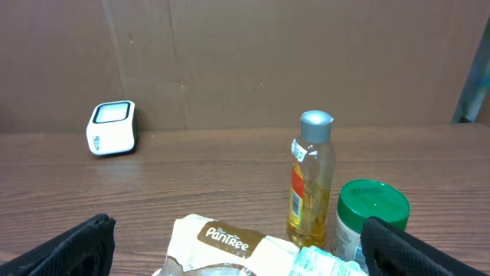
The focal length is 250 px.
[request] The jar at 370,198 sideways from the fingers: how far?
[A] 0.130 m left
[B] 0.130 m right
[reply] [B] 0.130 m right
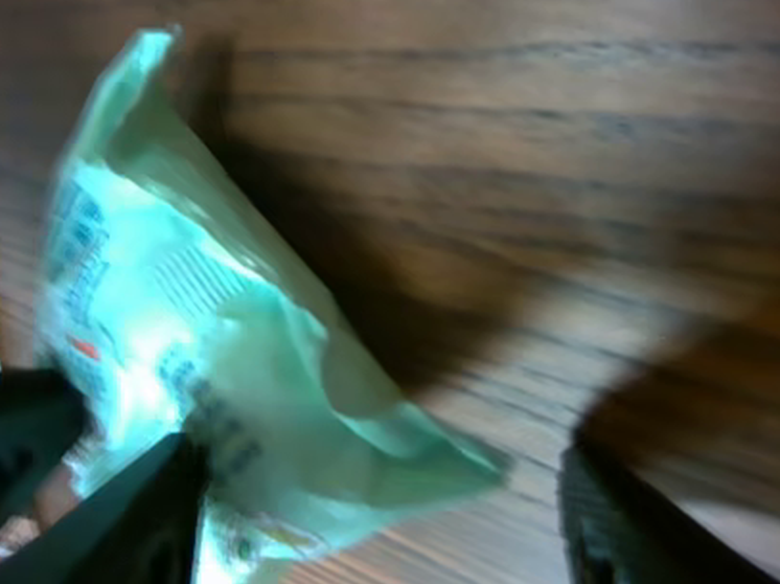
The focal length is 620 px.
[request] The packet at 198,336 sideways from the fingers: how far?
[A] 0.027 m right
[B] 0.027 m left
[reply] [B] 0.027 m left
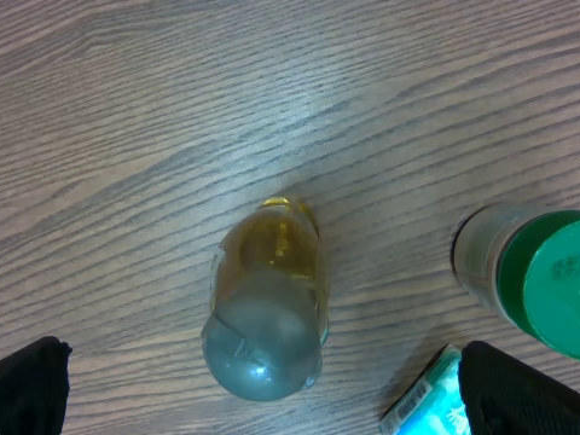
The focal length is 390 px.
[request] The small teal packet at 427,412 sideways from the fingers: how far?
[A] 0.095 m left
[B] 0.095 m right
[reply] [B] 0.095 m right
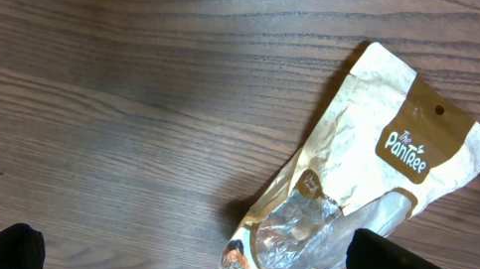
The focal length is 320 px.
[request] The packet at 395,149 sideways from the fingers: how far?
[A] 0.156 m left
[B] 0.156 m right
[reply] [B] 0.156 m right
